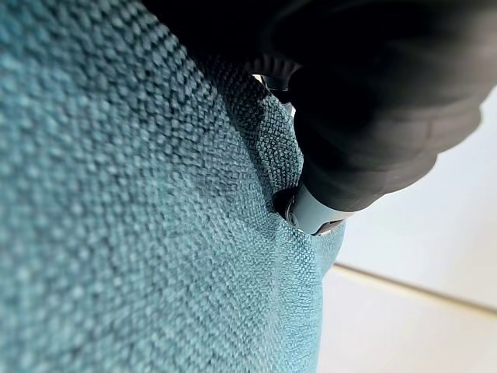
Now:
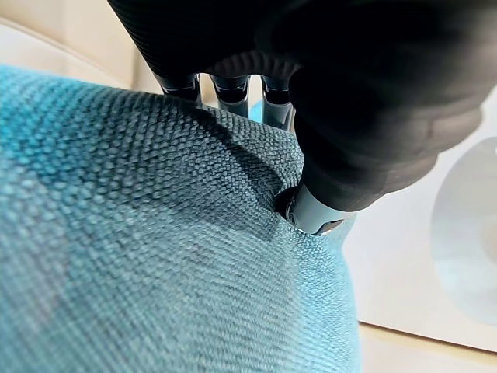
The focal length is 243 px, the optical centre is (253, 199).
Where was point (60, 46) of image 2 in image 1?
out of view
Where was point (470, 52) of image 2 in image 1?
on the gripper
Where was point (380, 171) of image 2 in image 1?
on the gripper
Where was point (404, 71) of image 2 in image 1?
on the gripper
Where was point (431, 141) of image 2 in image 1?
on the gripper
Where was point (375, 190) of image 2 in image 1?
on the gripper
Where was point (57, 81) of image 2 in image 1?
out of view
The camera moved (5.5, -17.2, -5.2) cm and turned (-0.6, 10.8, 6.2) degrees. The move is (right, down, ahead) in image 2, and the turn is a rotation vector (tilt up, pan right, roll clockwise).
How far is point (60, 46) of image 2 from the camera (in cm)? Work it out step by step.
Same point in image 1: out of view, so can't triangulate
Estimated depth ≈ 36.4 cm
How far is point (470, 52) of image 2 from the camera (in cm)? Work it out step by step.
Same point in image 1: it moves with the camera, so can't triangulate
Estimated depth ≈ 4.0 cm
